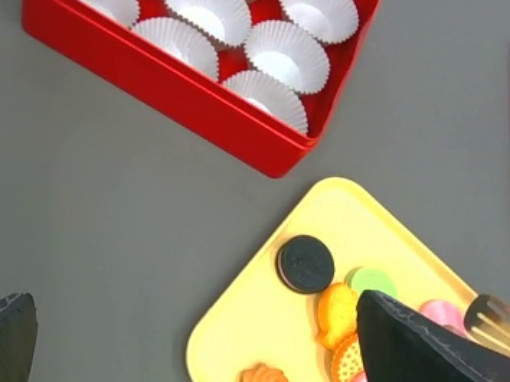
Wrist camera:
Taking the gripper as zero, is the paper cup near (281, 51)'s sideways error toward the camera's left or right?
a: right
b: left
a
To separate the paper cup from the gripper, is it good advice to move the paper cup toward the camera image's right?
a: yes
b: no
a
